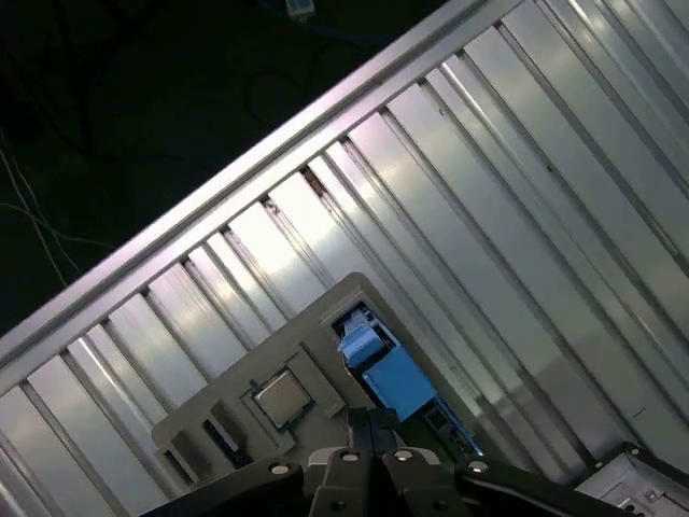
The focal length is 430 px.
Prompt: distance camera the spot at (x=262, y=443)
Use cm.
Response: ~32.6 centimeters.

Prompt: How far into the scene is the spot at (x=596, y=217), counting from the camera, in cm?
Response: ~34.7 centimeters.

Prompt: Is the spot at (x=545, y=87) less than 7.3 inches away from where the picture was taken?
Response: No.

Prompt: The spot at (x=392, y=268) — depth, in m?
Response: ~0.343 meters.

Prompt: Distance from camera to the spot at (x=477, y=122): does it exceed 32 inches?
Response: No.

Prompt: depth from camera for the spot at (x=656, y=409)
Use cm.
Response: ~34.2 centimeters.

